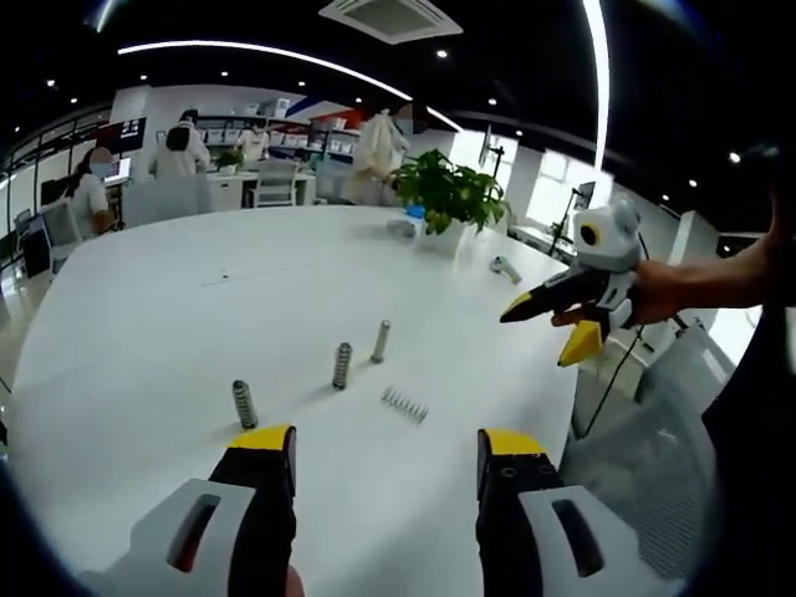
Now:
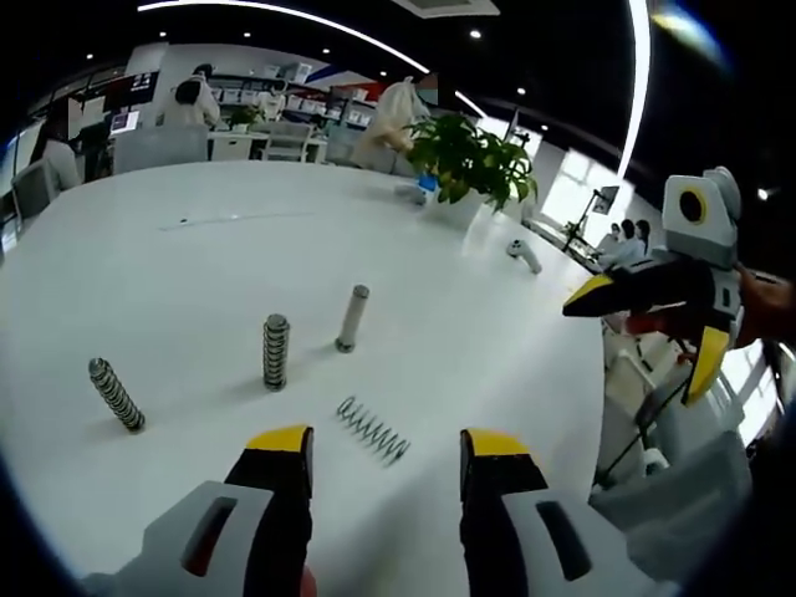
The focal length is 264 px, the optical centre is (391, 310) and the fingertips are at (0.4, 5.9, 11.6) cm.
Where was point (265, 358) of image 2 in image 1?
[336, 370]
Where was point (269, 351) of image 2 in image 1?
[339, 364]
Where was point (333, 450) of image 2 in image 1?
[383, 420]
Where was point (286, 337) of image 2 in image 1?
[350, 356]
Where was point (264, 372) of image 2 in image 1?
[333, 379]
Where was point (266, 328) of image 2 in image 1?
[339, 351]
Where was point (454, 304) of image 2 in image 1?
[449, 321]
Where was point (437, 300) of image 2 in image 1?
[436, 320]
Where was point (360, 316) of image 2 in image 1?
[385, 340]
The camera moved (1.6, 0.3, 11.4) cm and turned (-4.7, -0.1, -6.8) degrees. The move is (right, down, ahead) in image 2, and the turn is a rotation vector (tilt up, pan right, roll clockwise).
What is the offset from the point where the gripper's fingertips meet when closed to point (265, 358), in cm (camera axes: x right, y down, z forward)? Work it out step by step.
Same point in image 1: (336, 370)
Lens distortion: too large to triangulate
Depth ≈ 14.5 cm
Right of the camera ≈ -7.6 cm
Down from the camera ≈ 3.0 cm
From the fingertips = (right, down, depth) − fingertips = (-7.6, 3.0, 14.5) − (0.4, 5.9, 11.6) = (-8.0, -2.9, 2.9) cm
Between the fingers? no
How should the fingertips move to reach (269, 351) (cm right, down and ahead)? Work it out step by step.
Same point in image 1: (339, 364)
Lens distortion: too large to triangulate
Depth ≈ 14.1 cm
Right of the camera ≈ -7.1 cm
Down from the camera ≈ 2.4 cm
From the fingertips = (right, down, depth) − fingertips = (-7.1, 2.4, 14.1) − (0.4, 5.9, 11.6) = (-7.5, -3.5, 2.5) cm
Between the fingers? no
